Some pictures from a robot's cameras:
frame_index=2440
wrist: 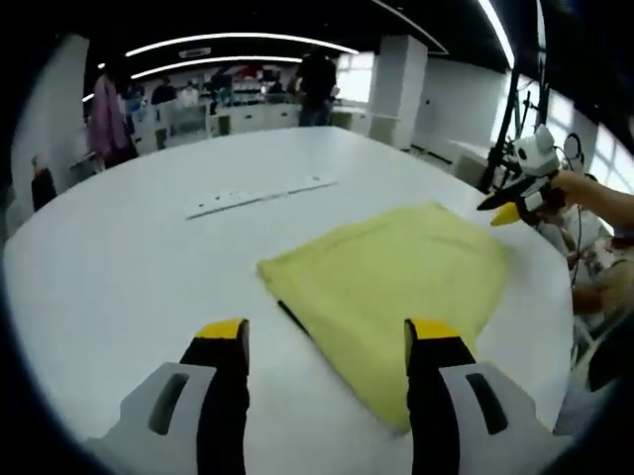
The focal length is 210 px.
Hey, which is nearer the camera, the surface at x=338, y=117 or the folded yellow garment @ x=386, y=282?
The folded yellow garment @ x=386, y=282
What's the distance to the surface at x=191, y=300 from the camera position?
17.4 cm
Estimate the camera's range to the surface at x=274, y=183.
39.2 cm
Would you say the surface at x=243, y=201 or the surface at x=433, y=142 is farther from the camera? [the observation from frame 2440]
The surface at x=433, y=142
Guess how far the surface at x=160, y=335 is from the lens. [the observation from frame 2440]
13.3 cm
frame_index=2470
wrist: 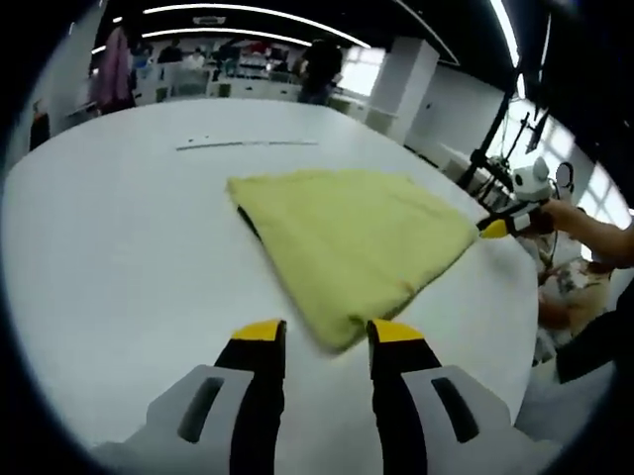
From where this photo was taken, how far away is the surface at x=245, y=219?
20.0 cm
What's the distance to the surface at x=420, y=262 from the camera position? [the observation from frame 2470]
21.6 cm
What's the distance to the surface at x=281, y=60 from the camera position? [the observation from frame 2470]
384.4 cm
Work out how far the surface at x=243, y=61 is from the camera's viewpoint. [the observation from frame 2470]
375.3 cm
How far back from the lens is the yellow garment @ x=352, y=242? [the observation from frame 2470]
20.8 cm
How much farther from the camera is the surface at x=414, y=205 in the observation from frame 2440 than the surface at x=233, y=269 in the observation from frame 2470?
23.2 cm
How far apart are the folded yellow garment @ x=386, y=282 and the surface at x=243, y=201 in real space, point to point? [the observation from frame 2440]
25.5 cm
